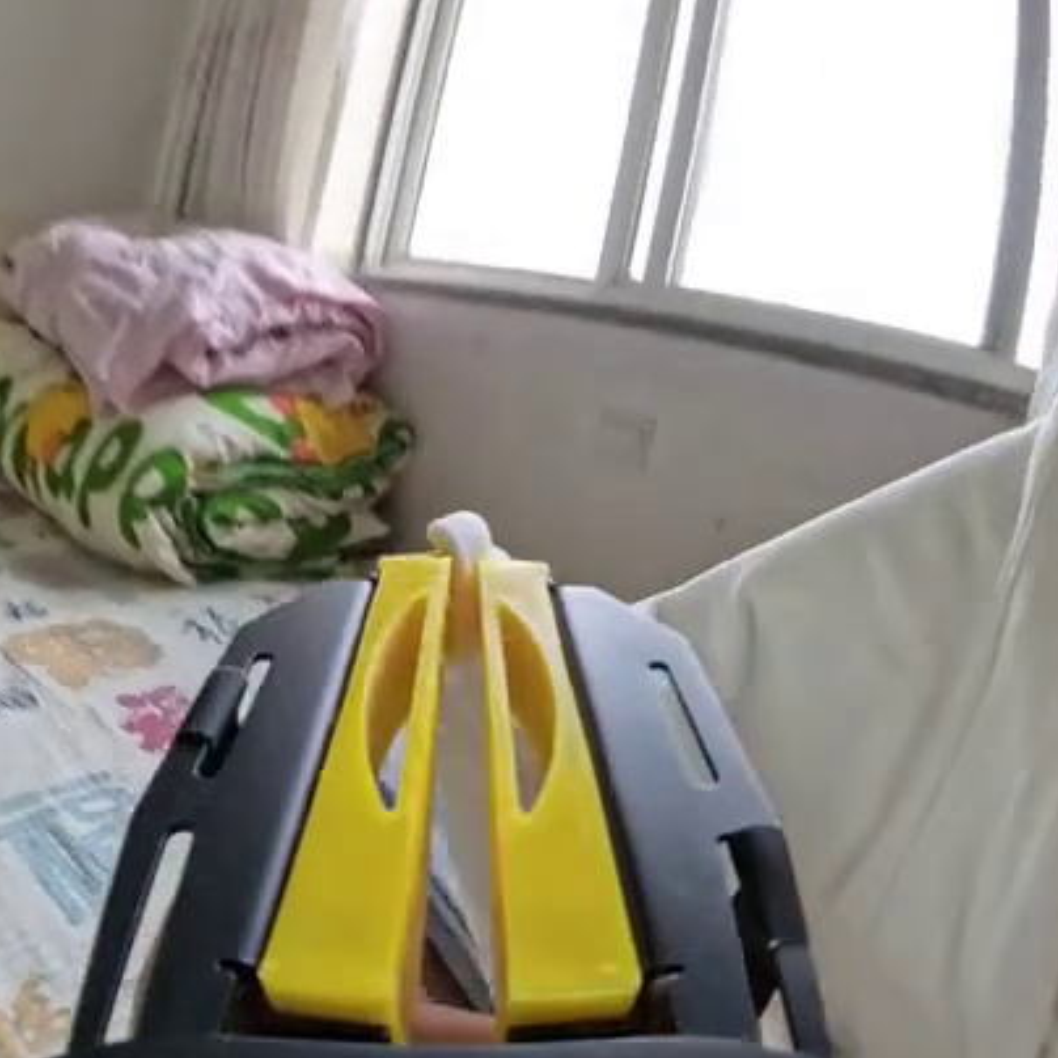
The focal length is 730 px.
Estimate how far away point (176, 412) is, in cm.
139.0
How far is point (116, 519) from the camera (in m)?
1.339
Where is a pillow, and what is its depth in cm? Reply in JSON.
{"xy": [234, 480], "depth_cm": 144.8}
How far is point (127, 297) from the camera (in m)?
1.422
